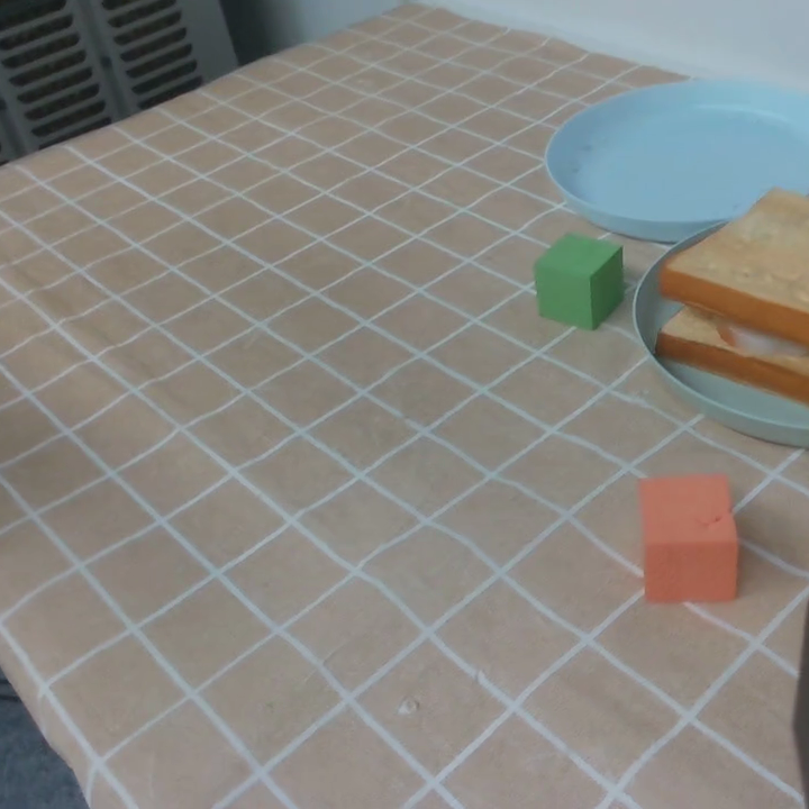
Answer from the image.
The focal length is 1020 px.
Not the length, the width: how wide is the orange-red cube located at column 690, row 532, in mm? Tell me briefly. Somewhere near 34 mm.
